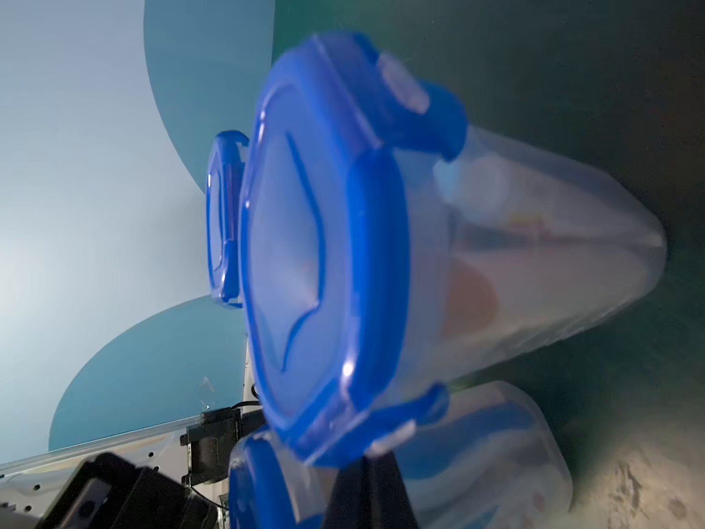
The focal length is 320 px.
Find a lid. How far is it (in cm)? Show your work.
Position in the image: (232, 138)
Edges: (220, 301), (228, 131)
Size in the image = √((228 - 220)² + (301 - 131)²) = 170 px
Physical size ≈ 8.5 cm
Depth = focal length × physical size / size in the image = 320 × 8.5 / 170 = 16.0 cm
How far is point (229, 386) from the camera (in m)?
0.83
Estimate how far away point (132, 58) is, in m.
0.53
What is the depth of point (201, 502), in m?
0.17
